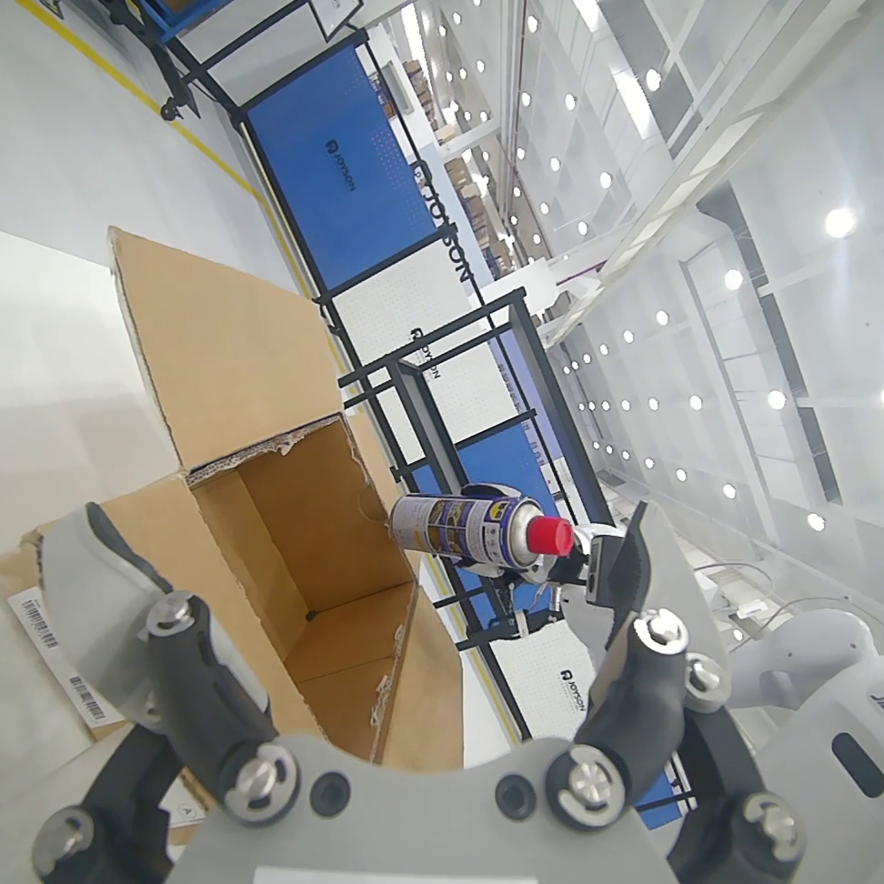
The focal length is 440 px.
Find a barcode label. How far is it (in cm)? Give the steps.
Pixel: (28, 608)
Opposite edges: (20, 592), (106, 724)
Size in pixels = sqrt((106 - 20)**2 + (724 - 592)**2) = 158 px
Real size ~ 9.8 cm
Distance from the camera = focal length * real size / size in pixels = 440 * 9.8 / 158 = 27.3 cm
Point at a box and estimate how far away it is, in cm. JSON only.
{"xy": [271, 518], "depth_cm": 54.7}
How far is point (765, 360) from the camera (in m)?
4.367
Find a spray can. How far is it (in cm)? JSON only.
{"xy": [509, 531], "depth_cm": 38.3}
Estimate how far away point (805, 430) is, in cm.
433.3
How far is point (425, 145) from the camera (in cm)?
315.4
